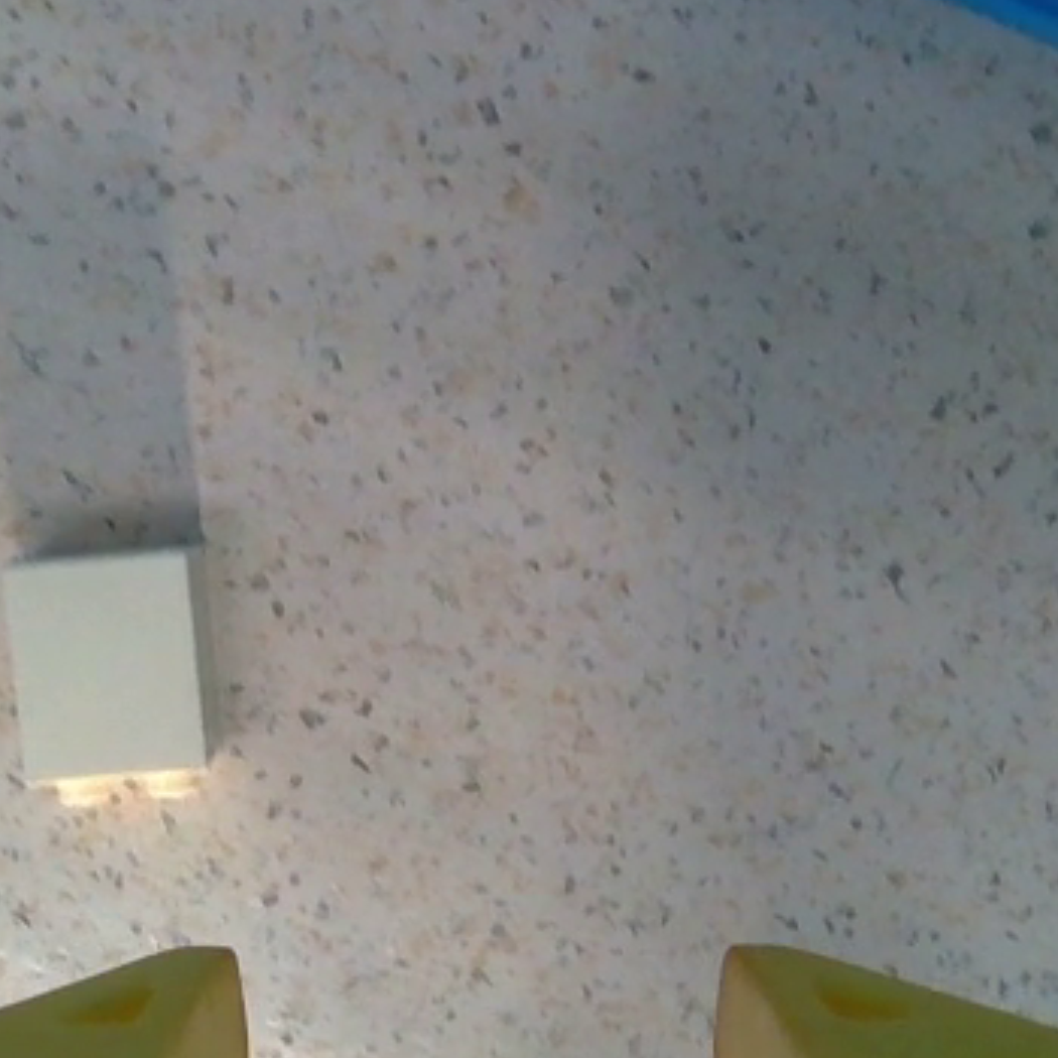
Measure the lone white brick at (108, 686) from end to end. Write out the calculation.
Real size ≈ 3.8 cm
Endpoints: (101, 555), (114, 779)
Size in pixels = √((114 − 101)² + (779 − 555)²) = 224 px
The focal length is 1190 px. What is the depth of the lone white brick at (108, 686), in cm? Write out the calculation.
Depth = focal length × real size ÷ size in pixels = 1190 × 3.8 ÷ 224 = 20.2 cm
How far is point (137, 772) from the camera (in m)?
0.20
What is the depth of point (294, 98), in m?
0.21
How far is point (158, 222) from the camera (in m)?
0.21
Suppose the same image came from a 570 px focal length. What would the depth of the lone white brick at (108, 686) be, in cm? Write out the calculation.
Depth = focal length × real size ÷ size in pixels = 570 × 3.8 ÷ 224 = 9.7 cm
